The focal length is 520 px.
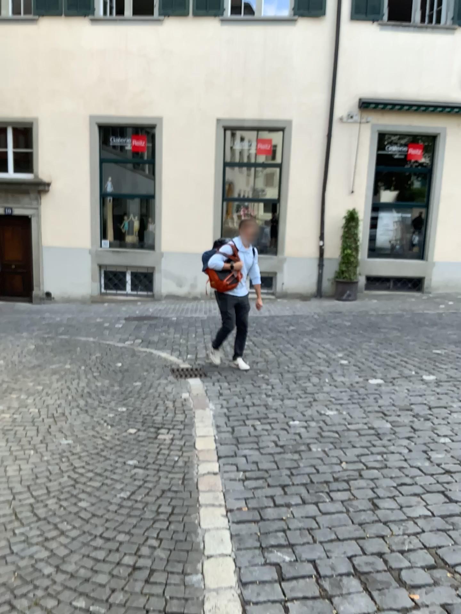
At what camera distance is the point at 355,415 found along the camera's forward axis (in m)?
4.23

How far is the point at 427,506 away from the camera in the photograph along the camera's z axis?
9.03 feet

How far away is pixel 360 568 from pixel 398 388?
9.47 ft

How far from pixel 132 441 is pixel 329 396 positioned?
1940mm

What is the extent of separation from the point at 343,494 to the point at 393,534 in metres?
0.44

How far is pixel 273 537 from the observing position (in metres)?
2.48

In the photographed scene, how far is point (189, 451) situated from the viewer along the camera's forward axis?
3.58 meters

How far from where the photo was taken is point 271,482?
3.08m

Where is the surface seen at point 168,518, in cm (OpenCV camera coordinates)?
(-33, 111, 268)

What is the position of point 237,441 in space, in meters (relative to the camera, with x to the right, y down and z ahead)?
(0.05, 0.99, 3.75)

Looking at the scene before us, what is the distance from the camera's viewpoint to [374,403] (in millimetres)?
4520

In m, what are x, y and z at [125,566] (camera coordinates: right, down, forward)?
(-0.47, 1.15, 2.27)

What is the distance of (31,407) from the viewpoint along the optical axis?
434 centimetres

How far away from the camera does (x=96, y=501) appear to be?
112 inches

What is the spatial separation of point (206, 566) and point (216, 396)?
102 inches

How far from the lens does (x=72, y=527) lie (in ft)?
8.40
